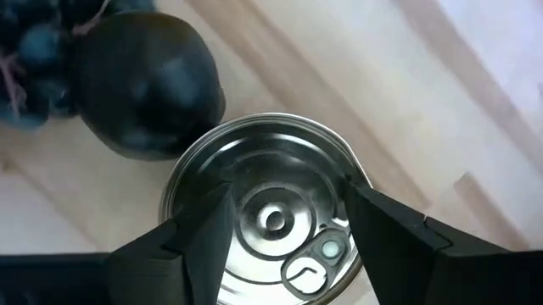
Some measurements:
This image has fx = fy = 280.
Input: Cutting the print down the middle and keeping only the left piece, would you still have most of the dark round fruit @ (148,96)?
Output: yes
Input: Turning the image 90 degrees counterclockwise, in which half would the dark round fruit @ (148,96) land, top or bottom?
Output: bottom
